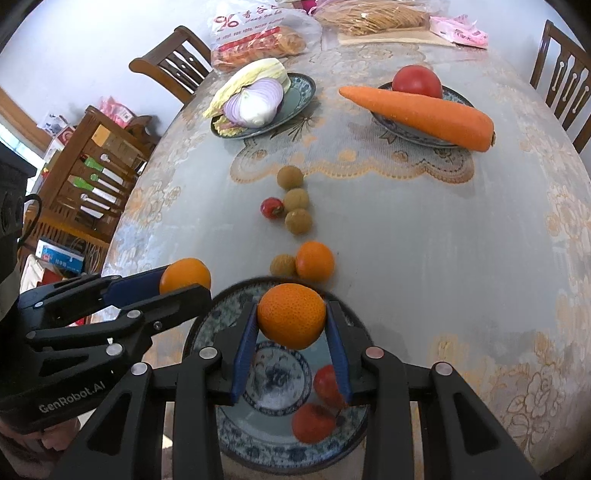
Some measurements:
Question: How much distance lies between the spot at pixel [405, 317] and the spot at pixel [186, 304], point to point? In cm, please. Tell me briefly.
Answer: Estimated: 16 centimeters.

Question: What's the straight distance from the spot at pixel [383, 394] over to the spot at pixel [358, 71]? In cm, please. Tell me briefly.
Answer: They're about 44 centimeters apart.

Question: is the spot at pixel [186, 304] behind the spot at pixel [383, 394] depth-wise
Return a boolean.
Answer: True

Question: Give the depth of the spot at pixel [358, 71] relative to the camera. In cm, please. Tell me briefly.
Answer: 32 centimeters from the camera.

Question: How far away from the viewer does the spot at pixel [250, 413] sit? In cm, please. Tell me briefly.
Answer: I'd estimate 16 centimeters.

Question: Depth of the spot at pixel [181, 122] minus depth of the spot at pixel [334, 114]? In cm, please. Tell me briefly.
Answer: 14 centimeters behind.

